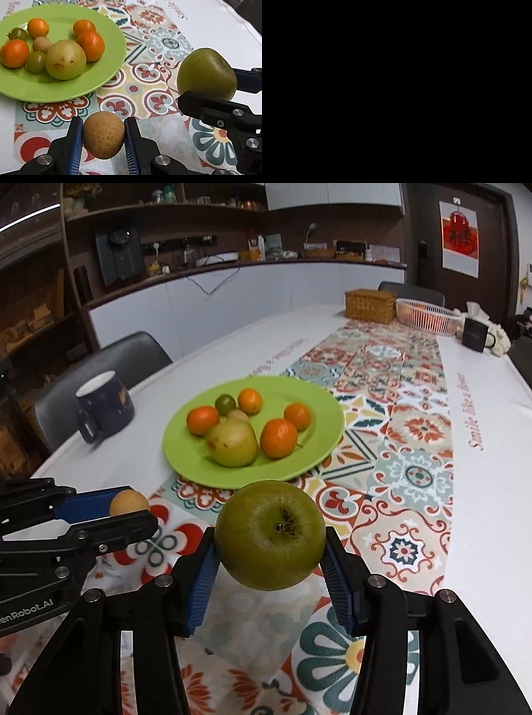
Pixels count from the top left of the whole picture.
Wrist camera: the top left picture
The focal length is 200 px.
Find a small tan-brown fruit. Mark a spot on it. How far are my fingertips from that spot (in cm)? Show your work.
Where the fingertips would meet: pixel (103, 124), depth ~ 13.1 cm
Small tan-brown fruit: pixel (103, 135), depth ~ 10.3 cm
Forward = object depth - fingertip depth = 10.3 - 13.1 = -2.8 cm
Right of the fingertips ~ 0.0 cm
Down from the fingertips ~ -0.1 cm
Distance = sqrt(forward**2 + right**2 + down**2) = sqrt((-2.8)**2 + 0.0**2 + (-0.1)**2) = 2.8 cm
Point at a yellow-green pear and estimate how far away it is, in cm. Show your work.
Pixel: (65, 59)
Opposite edges: (43, 59), (86, 59)
Span in pixels = 86 - 43 = 43 px
Real span ~ 5.0 cm
Depth = focal length * real span / span in pixels = 200 * 5.0 / 43 = 23.3 cm
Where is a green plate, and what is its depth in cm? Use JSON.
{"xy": [8, 78], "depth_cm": 22.9}
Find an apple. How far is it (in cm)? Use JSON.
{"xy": [206, 74], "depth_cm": 12.8}
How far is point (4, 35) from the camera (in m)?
0.290
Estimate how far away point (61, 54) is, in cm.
21.8
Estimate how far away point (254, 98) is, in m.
0.265
